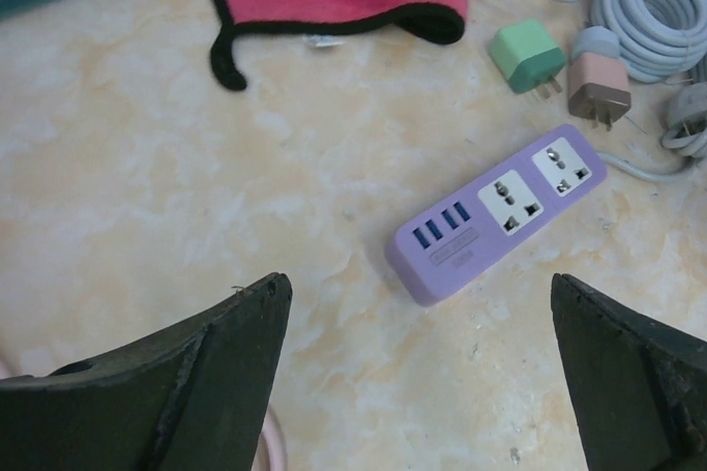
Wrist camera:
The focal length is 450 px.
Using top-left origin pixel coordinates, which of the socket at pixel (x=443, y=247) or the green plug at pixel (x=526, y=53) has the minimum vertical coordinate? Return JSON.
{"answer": "the green plug"}
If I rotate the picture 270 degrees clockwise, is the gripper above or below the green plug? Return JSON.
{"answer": "below"}
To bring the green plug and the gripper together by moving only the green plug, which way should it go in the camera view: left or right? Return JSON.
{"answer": "left"}
